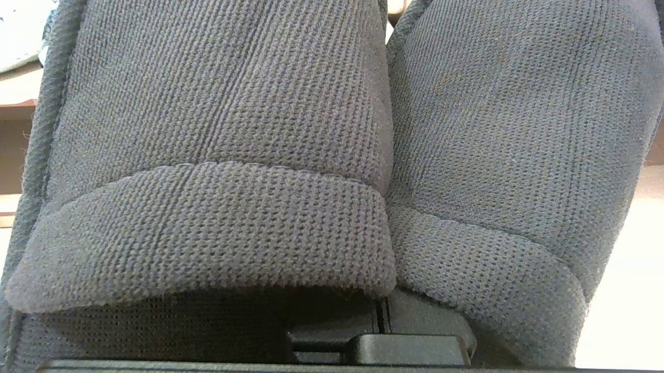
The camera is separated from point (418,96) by 11.4 centimeters.
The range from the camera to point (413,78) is 11.7 centimeters.
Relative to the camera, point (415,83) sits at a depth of 11.6 centimeters.
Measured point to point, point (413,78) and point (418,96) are 0.8 centimeters apart.
